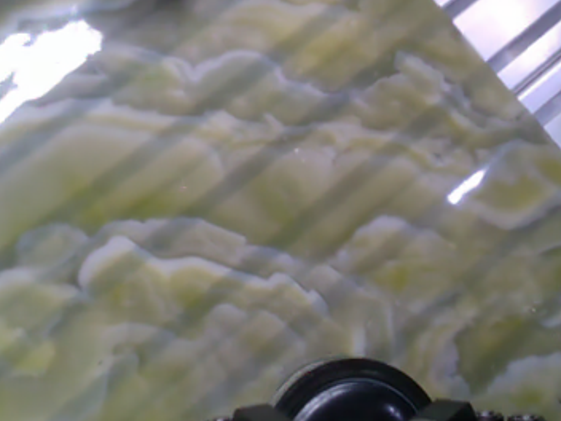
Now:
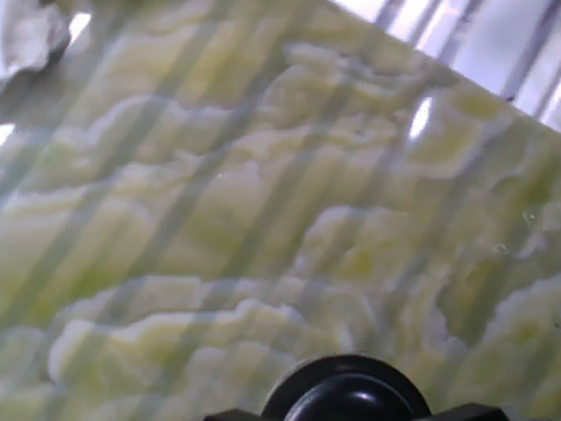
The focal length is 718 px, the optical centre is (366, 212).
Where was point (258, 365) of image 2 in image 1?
[272, 339]
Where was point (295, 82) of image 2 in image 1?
[396, 89]
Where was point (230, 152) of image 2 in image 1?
[314, 132]
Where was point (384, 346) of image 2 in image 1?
[393, 363]
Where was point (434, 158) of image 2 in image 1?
[498, 205]
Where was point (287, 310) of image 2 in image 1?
[315, 296]
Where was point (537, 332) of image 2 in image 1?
[540, 401]
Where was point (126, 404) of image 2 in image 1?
[140, 331]
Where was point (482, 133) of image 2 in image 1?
[551, 197]
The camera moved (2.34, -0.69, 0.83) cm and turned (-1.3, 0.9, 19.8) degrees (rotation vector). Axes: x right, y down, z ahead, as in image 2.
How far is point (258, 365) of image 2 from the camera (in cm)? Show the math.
In image 1: (272, 339)
Lens distortion: small
Corrected for the turn = (272, 339) rotated by (1.3, -0.9, -19.8) degrees = (307, 349)
Disparity in x = 307 - 258 = 49 px
Pixels from centre = 307 - 366 = -59 px
Depth = (focal length * move right - pixels from centre * move ahead) / disparity = (718 * 2.34 - (-59) * 0.83) / 49 = (1680.12 - (-48.97)) / 49 = 1729.09 / 49 = 35.3 cm
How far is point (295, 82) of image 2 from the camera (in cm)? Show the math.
In image 1: (396, 89)
Lens distortion: small
Corrected for the turn = (396, 89) rotated by (1.3, -0.9, -19.8) degrees = (339, 72)
Disparity in x = 339 - 295 = 44 px
Pixels from centre = 339 - 366 = -27 px
Depth = (focal length * move right - pixels from centre * move ahead) / disparity = (718 * 2.34 - (-27) * 0.83) / 44 = (1680.12 - (-22.41)) / 44 = 1702.53 / 44 = 38.7 cm
